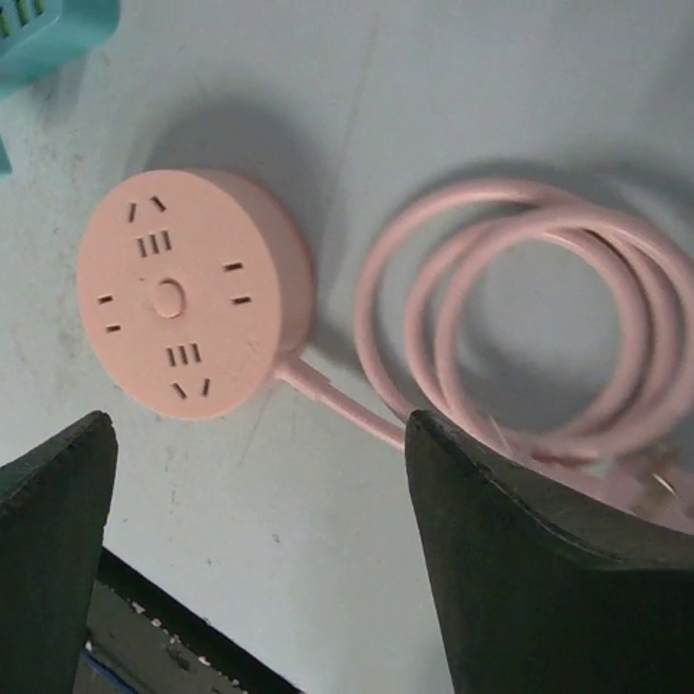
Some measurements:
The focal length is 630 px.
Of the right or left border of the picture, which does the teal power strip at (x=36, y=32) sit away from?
right
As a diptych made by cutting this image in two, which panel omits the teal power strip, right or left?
right
